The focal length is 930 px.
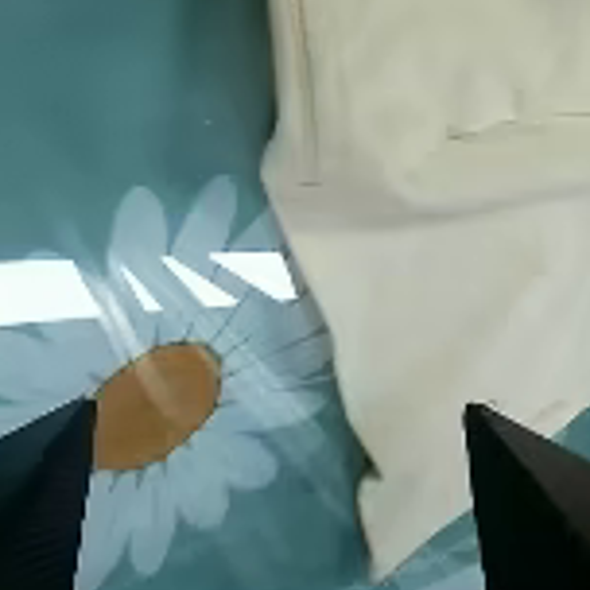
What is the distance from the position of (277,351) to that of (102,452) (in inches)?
2.13

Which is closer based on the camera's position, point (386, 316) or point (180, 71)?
point (180, 71)

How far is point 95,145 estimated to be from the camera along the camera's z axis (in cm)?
18.3

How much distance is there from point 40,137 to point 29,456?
0.300 ft

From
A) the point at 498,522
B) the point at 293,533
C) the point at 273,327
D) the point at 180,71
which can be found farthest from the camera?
the point at 293,533

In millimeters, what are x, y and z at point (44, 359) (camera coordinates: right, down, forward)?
(-54, 14, 202)

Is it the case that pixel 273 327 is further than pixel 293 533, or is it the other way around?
pixel 293 533

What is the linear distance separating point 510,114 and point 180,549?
15.3cm

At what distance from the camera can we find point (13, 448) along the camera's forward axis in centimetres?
10.1

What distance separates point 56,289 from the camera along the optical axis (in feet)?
0.639

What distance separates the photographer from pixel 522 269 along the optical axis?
0.298 m

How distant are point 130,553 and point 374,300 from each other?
9.7 centimetres

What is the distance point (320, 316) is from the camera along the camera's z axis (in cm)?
25.5

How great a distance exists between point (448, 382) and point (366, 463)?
0.127 feet

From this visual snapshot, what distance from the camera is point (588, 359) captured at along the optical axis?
366mm

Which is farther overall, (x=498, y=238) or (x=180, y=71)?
(x=498, y=238)

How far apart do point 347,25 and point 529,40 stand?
59 millimetres

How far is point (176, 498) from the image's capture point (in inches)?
10.15

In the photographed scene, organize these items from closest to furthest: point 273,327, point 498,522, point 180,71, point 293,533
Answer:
point 498,522
point 180,71
point 273,327
point 293,533

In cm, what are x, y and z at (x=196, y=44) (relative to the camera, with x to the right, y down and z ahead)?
(-2.0, -5.0, 18.6)

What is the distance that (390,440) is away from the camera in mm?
306

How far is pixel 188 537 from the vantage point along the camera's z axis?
0.271 metres

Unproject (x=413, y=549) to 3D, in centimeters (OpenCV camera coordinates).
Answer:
(4.6, 9.9, 36.4)
